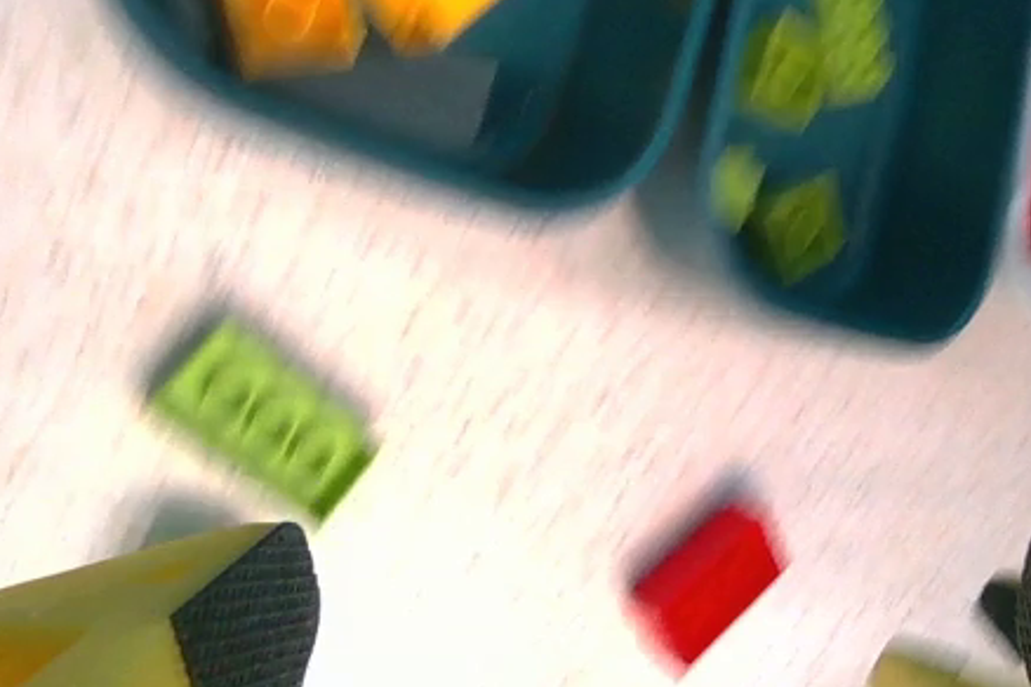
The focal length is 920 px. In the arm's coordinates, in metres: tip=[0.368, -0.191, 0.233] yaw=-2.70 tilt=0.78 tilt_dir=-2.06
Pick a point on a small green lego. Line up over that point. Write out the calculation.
Small green lego: at (234, 394)
Where the gripper would land: (212, 336)
Error right in the picture ≈ 0.005 m
Error up in the picture ≈ -0.018 m
Picture right, in the arm's axes = (cos(yaw), sin(yaw)) = (cos(-2.70), sin(-2.70)) = (-0.904, -0.427)
Picture up, in the arm's axes = (-sin(yaw), cos(yaw)) = (0.427, -0.904)
Move = error right × picture right + error up × picture up = 0.005 × (-0.904, -0.427) + (-0.018) × (0.427, -0.904) = (-0.012, 0.014) m
Goal = tip + move = (0.368, -0.191) + (-0.012, 0.014) = (0.356, -0.177) m
Distance to move = √((-0.012)² + 0.014²) = 0.018 m
Lined up before the move (within 0.02 m)? 0.018 < 0.02, so yes
